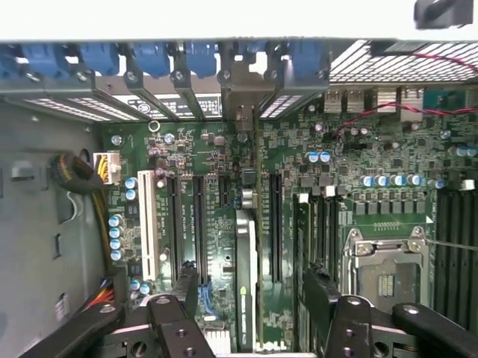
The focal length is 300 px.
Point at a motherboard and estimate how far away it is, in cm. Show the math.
Location: (281, 197)
Edges: (111, 238), (439, 216)
Span in pixels = √((439 − 111)² + (238 − 216)²) = 329 px
Actual span ≈ 27.3 cm
Distance from the camera = focal length × actual span ÷ span in pixels = 300 × 27.3 ÷ 329 = 24.9 cm
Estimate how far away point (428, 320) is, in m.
0.087
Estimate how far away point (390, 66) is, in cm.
16.5
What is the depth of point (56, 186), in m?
0.180
